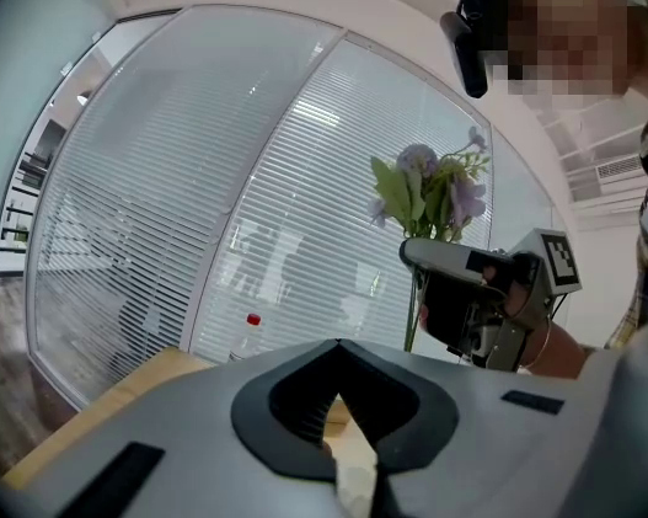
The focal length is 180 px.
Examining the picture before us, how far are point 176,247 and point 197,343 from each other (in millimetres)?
301

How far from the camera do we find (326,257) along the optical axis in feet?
1.91

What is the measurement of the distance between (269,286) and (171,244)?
0.34 metres

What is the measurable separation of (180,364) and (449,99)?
170.3 centimetres

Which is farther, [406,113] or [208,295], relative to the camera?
[406,113]

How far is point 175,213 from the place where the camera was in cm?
49.0

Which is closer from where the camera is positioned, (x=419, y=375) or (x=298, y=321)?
(x=419, y=375)

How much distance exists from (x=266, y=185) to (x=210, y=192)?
175 mm

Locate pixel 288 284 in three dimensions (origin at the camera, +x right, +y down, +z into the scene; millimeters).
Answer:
(-109, 79, 560)

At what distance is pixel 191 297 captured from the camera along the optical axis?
0.49 m

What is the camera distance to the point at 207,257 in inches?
19.83

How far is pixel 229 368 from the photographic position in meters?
0.07

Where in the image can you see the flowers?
[432,191]

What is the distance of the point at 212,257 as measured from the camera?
0.51 metres

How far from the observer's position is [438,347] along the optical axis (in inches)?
25.57

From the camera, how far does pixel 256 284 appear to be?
54.3 centimetres

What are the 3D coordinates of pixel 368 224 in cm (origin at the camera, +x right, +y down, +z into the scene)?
(14.9, -11.7, 60.8)

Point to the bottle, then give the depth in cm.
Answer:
[248, 334], 42.6 cm

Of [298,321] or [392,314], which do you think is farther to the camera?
[392,314]
